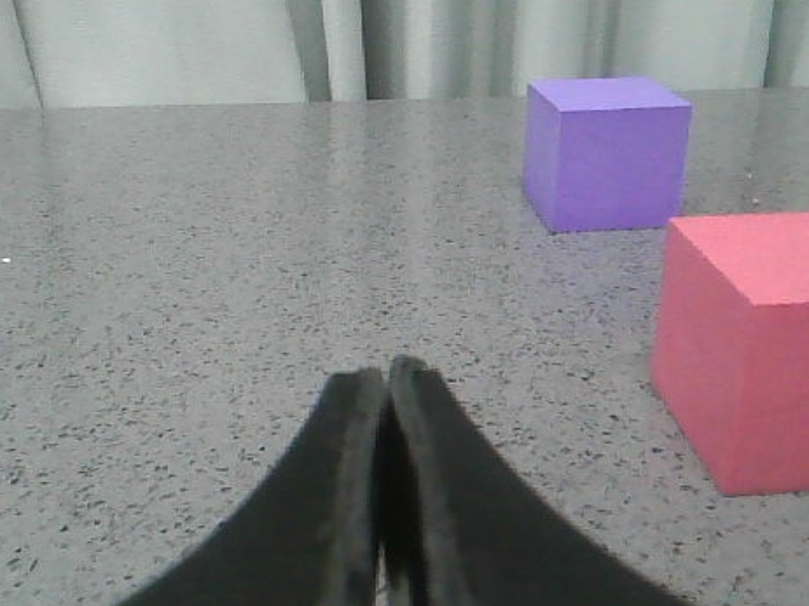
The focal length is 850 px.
Judging by the image, how wide do you think the purple cube at pixel x=603, y=137 is? About 79 millimetres
Distance of the pink-red cube at pixel x=797, y=350 relative to the purple cube at pixel x=603, y=137? About 184 millimetres
Would you say the purple cube at pixel x=603, y=137 or the pink-red cube at pixel x=797, y=350 is farther from the camera? The purple cube
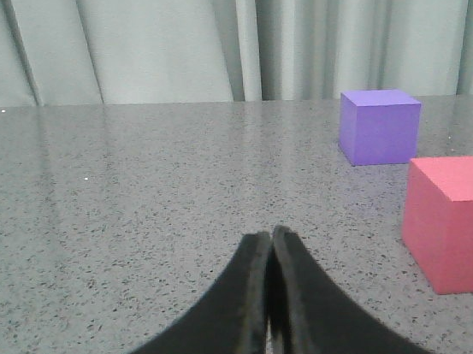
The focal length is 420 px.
Distance of the pink-red cube at pixel x=472, y=227 relative to the purple cube at pixel x=380, y=118? About 184 millimetres
Would you say the purple cube at pixel x=380, y=118 or the pink-red cube at pixel x=472, y=227 is farther from the camera? The purple cube
